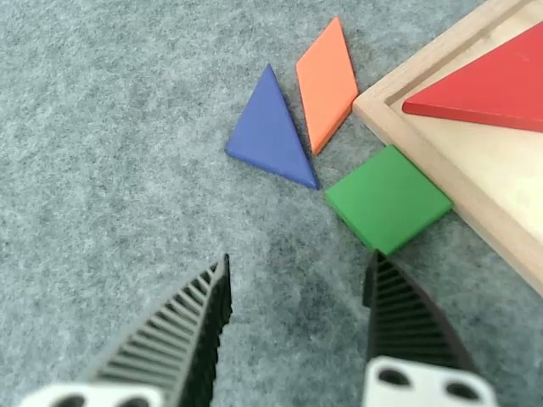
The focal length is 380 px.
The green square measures 1.4 in across.
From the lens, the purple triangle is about 6.8 in away.
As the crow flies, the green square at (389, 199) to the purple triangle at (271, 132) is 2.3 in.
